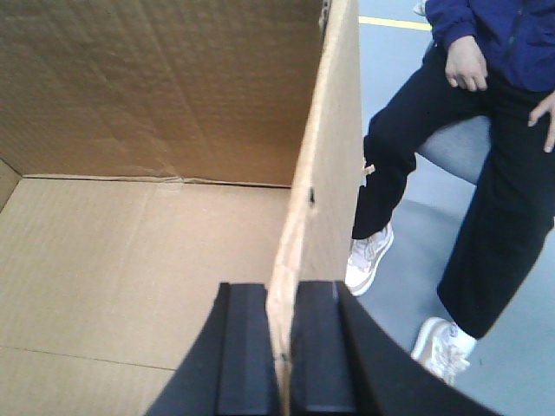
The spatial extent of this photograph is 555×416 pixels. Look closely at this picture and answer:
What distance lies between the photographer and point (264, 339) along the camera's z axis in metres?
0.086

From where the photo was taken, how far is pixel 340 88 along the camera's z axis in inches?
6.72

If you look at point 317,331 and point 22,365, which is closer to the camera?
point 317,331

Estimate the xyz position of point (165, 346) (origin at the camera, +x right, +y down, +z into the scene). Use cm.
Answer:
(-7.9, 10.9, 30.5)

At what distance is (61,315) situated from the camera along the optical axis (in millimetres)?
324

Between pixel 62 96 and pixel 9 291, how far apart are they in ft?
0.542

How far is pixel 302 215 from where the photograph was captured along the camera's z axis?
0.116m

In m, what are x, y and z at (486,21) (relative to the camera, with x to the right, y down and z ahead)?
(0.412, -0.339, 0.853)

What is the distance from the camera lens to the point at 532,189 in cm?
84.5

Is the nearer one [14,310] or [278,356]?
[278,356]

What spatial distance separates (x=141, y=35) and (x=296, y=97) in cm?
9.5

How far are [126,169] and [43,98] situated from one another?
0.297ft

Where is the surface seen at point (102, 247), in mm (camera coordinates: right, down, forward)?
(-142, 45, 351)

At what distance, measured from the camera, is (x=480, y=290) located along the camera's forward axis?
3.060ft

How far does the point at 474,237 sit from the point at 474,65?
1.169ft

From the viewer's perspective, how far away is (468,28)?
2.841 ft

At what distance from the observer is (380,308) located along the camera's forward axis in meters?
1.202

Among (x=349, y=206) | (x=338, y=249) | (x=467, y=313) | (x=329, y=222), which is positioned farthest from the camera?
(x=467, y=313)

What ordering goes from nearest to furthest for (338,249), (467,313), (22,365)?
(338,249), (22,365), (467,313)

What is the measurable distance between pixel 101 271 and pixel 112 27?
0.636 ft

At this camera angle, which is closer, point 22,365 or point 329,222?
point 329,222

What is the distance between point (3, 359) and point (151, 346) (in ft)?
0.362

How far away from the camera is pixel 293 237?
11.2cm
